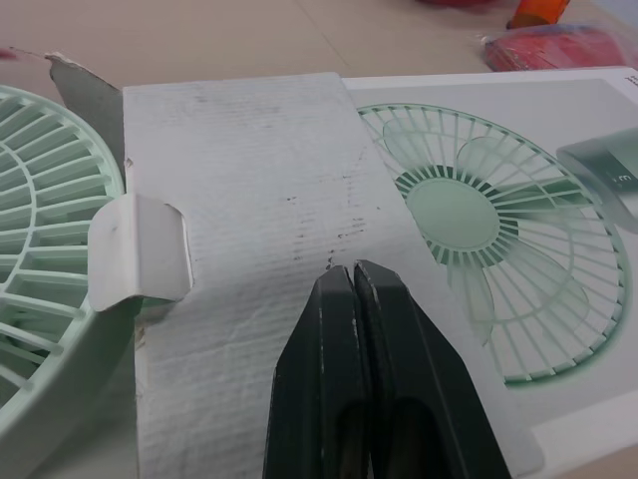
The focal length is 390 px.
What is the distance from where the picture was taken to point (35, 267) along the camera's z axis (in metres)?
0.096

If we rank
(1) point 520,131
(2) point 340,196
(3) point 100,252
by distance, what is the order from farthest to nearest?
1. (1) point 520,131
2. (2) point 340,196
3. (3) point 100,252

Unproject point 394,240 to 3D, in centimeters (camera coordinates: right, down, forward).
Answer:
(2.1, 0.0, 11.0)

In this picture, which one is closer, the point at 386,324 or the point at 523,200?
the point at 386,324

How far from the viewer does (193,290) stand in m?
0.094

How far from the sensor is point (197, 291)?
0.095 metres

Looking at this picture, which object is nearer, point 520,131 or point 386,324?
point 386,324

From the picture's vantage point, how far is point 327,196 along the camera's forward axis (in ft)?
0.386

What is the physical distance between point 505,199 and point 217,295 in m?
0.094

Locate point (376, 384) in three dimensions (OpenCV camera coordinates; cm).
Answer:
(0.9, 2.4, 6.4)

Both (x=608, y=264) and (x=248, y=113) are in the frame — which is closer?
(x=608, y=264)

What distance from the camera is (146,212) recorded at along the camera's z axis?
0.333 feet

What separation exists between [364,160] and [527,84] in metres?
0.099

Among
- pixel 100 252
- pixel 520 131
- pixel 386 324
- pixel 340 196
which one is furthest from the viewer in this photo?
pixel 520 131

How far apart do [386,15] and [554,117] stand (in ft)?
0.929

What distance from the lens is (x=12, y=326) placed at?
84mm

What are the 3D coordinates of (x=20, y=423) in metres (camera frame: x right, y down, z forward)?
(-0.060, 0.036, 0.076)

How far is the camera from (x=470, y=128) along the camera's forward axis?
146 mm

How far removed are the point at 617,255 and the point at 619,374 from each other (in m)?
0.040

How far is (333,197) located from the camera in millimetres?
118

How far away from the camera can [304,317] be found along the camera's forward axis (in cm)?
8.3

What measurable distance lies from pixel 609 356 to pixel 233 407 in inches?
3.58

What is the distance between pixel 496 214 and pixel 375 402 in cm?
8.1
